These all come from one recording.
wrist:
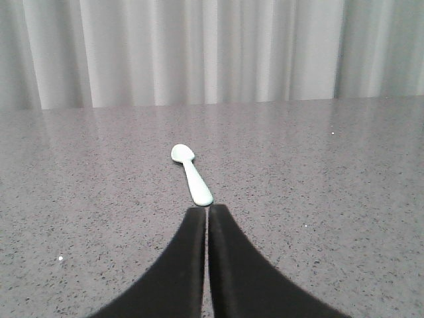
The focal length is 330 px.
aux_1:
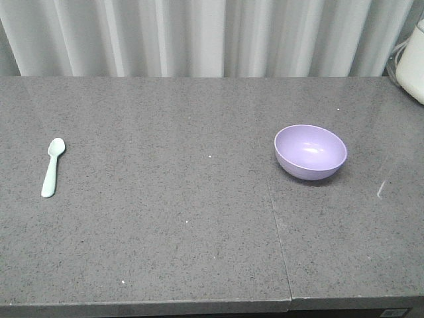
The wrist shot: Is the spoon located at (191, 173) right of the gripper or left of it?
left
